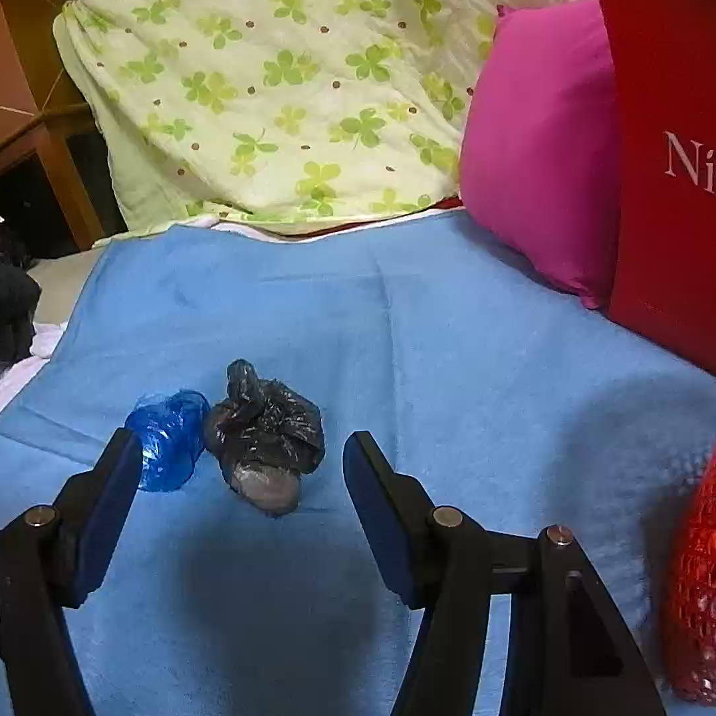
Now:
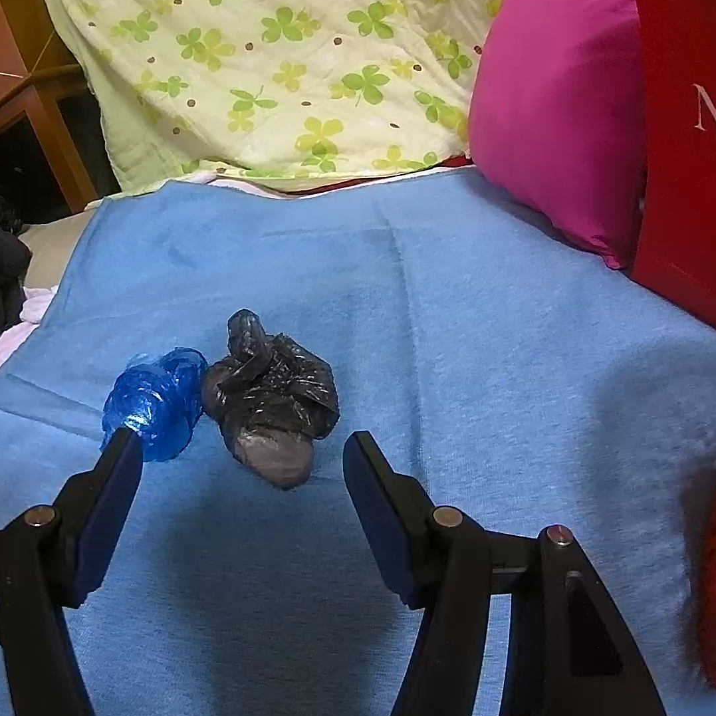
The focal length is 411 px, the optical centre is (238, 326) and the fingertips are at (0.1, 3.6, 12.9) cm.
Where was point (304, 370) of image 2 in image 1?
[294, 412]
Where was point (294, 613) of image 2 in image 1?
[286, 625]
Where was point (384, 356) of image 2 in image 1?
[369, 398]
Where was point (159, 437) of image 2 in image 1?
[165, 470]
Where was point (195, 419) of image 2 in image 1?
[197, 455]
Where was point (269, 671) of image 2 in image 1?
[264, 674]
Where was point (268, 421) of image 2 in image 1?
[261, 458]
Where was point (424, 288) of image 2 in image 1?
[409, 333]
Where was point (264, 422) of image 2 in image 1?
[258, 459]
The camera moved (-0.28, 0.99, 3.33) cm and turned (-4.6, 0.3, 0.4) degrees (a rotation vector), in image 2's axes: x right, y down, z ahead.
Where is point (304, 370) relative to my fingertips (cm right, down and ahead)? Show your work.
Same point in image 1: (294, 412)
Lens distortion: small
Corrected for the turn = (294, 412) rotated by (4.6, -0.3, -0.4) degrees = (292, 378)
Parallax in x = 292 - 304 = -12 px
Pixels from centre = 292 - 238 = 54 px
Depth = (focal length · move right - pixels from centre · move ahead) / parallax = (411 · (-0.28) - 54 · 3.33) / (-12) = (-115.08 - 179.82) / (-12) = -294.9 / (-12) = 24.6 cm
Right of the camera = (x - centre x) · depth / focal length = (304 - 238) · 24.6 / 411 = 4.0 cm
Down from the camera = (y - centre y) · depth / focal length = (370 - 326) · 24.6 / 411 = 2.6 cm
From the fingertips = (right, down, depth) - fingertips = (4.0, 2.6, 24.6) - (0.1, 3.6, 12.9) = (3.9, -1.0, 11.7) cm
Would the fingertips close on that exact spot? no
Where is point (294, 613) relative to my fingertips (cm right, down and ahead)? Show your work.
Same point in image 1: (286, 625)
Lens distortion: too large to triangulate
Depth ≈ 16.4 cm
Right of the camera ≈ 2.7 cm
Down from the camera ≈ 14.1 cm
From the fingertips = (right, down, depth) - fingertips = (2.7, 14.1, 16.4) - (0.1, 3.6, 12.9) = (2.6, 10.5, 3.5) cm
Would the fingertips close on that exact spot? no
